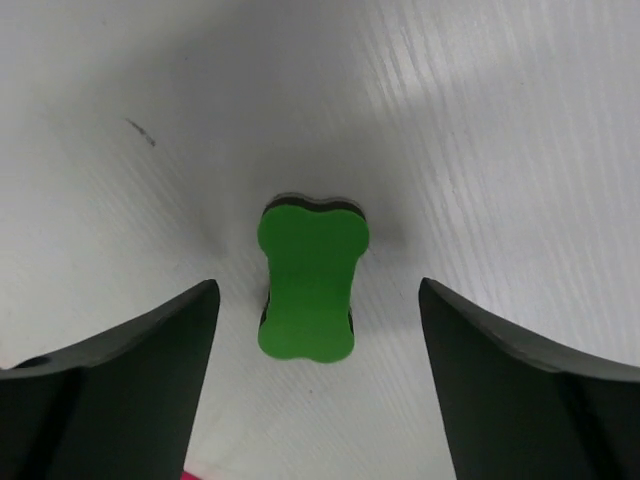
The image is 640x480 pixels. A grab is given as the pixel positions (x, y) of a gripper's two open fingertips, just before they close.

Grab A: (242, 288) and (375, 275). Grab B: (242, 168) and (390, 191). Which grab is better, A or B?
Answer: A

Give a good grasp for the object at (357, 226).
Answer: [[244, 272], [376, 281]]

